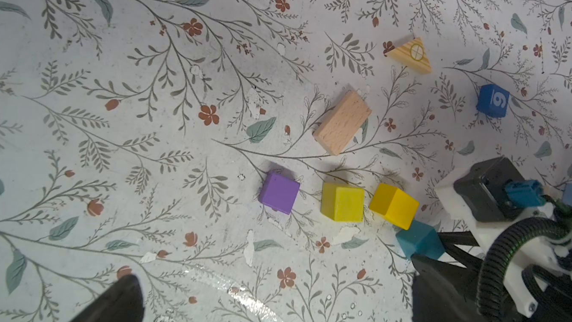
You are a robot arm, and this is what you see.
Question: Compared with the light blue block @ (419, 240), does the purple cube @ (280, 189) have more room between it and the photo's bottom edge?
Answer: yes

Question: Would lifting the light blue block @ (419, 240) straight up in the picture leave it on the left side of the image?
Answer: no

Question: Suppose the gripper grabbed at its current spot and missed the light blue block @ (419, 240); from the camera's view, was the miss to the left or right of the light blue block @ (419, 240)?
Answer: left

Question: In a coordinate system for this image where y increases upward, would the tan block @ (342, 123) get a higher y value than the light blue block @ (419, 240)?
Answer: yes

